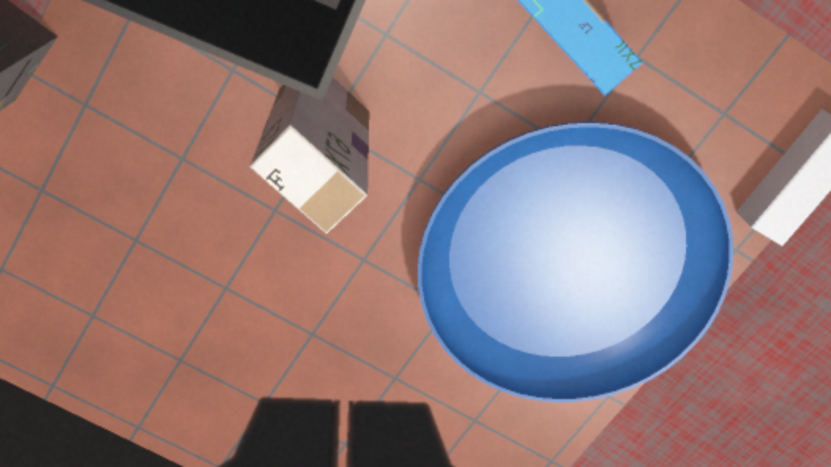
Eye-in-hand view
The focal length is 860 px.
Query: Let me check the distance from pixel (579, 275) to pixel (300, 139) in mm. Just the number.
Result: 220
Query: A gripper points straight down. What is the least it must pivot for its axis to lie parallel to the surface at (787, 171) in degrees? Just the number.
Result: 1
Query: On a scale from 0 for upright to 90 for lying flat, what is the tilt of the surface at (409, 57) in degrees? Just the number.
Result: 90
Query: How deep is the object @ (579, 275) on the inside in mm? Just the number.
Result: 19
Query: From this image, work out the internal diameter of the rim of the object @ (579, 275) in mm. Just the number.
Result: 166
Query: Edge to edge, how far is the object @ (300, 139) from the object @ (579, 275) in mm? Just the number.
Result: 55
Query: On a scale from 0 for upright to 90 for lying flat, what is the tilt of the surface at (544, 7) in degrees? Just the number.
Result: 90
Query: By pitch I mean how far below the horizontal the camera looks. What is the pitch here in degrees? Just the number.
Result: 65
